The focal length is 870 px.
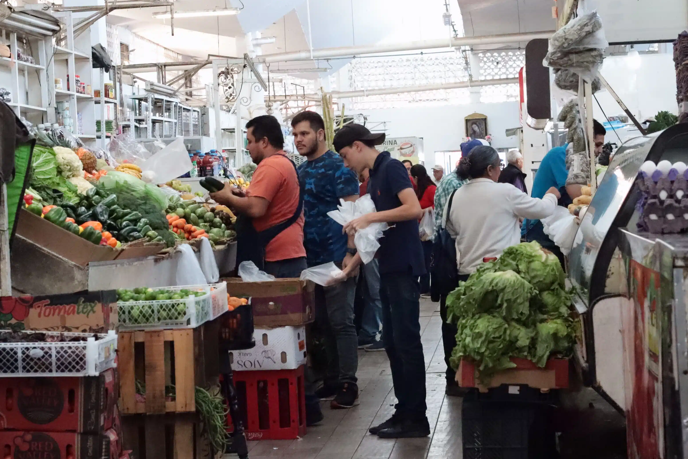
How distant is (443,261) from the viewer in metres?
5.82

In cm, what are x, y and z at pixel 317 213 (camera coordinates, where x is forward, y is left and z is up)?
(573, 18, 11)

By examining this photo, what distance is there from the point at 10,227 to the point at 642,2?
457cm

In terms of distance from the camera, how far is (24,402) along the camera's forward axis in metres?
3.06

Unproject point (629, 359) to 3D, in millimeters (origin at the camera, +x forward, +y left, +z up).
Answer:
(2322, -756, -343)

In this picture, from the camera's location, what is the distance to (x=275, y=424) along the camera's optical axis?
503 centimetres

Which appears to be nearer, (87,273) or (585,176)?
(87,273)

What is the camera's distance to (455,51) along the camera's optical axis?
99.6ft

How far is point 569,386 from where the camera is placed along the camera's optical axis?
3483 mm

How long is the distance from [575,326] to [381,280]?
1608mm

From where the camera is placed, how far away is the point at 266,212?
5.30 m

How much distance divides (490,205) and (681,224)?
9.29 feet

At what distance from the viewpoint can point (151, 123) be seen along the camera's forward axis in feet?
47.4

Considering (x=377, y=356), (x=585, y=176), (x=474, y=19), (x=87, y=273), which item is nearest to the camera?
(x=87, y=273)

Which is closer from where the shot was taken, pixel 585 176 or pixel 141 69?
pixel 585 176

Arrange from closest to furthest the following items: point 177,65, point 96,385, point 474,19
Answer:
point 96,385, point 177,65, point 474,19

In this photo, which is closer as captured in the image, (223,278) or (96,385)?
(96,385)

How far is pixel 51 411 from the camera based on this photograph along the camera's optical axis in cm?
305

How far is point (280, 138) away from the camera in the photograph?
5374mm

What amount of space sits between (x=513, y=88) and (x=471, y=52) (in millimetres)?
3110

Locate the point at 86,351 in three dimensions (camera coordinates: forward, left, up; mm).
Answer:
(2952, 871, -413)

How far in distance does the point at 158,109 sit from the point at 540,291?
12.9m

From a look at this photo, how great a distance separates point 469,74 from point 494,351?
26.6 m
